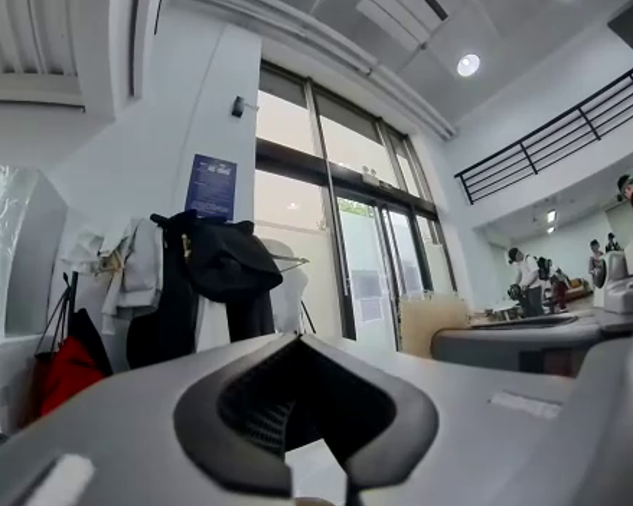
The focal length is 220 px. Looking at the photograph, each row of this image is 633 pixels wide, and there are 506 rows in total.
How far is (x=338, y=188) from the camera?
254.8 cm

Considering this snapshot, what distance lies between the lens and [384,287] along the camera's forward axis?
2.54 metres

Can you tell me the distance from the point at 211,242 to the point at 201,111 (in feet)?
4.27

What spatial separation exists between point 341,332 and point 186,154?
1.95 meters

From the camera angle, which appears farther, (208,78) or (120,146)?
(208,78)

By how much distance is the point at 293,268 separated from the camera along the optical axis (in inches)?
46.17

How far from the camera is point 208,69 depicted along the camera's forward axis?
147.2cm

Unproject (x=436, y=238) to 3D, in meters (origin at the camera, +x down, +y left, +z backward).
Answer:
(-0.234, -2.265, -3.889)

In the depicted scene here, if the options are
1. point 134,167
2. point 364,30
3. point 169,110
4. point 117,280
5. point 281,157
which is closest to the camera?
point 117,280

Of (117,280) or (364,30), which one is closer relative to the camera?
(117,280)

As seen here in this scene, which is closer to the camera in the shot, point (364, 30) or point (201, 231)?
point (201, 231)

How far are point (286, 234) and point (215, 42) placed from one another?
2.39m

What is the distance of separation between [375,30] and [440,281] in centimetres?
456.8

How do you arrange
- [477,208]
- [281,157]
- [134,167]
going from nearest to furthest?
1. [134,167]
2. [281,157]
3. [477,208]

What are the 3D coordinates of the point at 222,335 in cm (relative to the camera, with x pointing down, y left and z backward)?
(30.3, 32.9, -72.0)

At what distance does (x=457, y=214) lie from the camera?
408.2 cm

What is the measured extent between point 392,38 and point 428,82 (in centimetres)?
146.2

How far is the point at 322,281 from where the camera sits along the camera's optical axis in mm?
2060

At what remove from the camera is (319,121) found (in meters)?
2.69

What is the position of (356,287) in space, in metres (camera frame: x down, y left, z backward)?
(0.366, -0.425, -2.289)

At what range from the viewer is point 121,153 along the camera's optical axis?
3.090 ft

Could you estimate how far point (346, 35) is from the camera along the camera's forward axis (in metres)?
2.74

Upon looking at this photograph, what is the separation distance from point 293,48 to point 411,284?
395.2 cm
